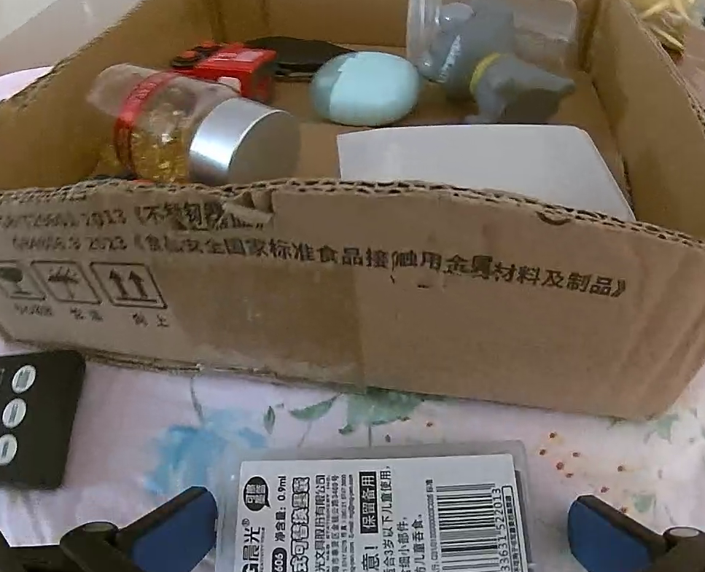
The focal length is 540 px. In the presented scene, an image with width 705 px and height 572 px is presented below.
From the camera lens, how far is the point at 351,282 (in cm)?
12.6

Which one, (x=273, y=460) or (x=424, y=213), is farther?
(x=273, y=460)

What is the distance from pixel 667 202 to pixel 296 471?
0.484 feet

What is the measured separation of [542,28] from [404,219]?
8.29 inches

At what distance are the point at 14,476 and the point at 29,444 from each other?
0.012 meters

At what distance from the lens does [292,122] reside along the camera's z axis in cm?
19.1

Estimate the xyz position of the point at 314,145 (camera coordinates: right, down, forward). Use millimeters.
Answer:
(-17, -61, 231)

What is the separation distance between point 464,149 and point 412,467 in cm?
9.4

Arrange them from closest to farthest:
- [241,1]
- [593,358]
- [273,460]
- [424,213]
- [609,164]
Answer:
[424,213] → [593,358] → [273,460] → [609,164] → [241,1]

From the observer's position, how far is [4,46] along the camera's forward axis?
0.466m

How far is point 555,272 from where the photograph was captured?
111 mm

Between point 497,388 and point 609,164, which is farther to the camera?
point 609,164

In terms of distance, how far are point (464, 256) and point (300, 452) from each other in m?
0.079

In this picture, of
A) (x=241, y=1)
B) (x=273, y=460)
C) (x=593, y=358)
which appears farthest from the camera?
(x=241, y=1)

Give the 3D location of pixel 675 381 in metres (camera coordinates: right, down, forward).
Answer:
(0.089, 0.024, 0.129)

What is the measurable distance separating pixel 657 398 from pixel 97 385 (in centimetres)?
18.1

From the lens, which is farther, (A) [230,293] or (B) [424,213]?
(A) [230,293]

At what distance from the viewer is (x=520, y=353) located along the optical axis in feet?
0.437

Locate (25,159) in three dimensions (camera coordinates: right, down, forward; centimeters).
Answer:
(-13.2, -5.6, 18.8)

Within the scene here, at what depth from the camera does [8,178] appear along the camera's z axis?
7.08 inches

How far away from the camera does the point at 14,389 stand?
164 millimetres

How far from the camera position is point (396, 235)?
0.113 m

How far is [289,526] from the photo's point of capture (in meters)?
0.131
